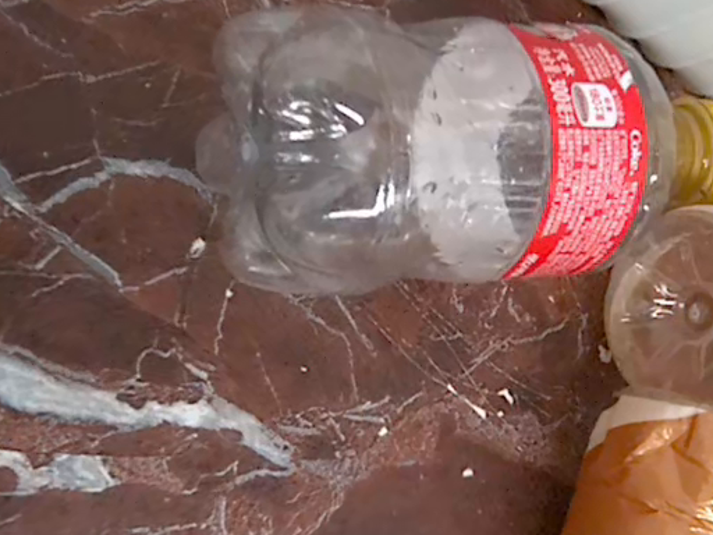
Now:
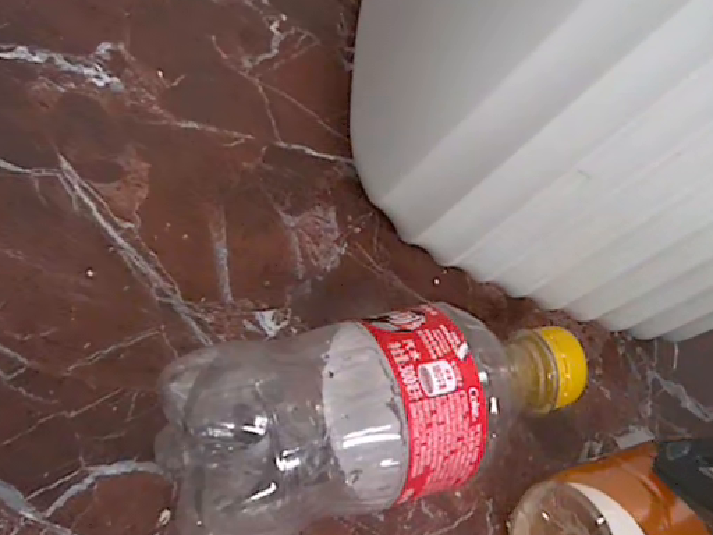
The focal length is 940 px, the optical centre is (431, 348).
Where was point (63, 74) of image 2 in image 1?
out of view
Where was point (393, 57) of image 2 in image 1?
out of view
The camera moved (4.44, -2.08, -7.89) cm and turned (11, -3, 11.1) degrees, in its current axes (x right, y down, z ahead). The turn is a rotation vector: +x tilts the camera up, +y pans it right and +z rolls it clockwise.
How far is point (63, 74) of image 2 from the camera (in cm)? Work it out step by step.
In image 1: out of view, so can't triangulate
Depth by eye ≈ 34.6 cm
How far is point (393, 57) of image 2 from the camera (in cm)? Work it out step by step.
In image 1: out of view, so can't triangulate
Depth by eye ≈ 34.3 cm
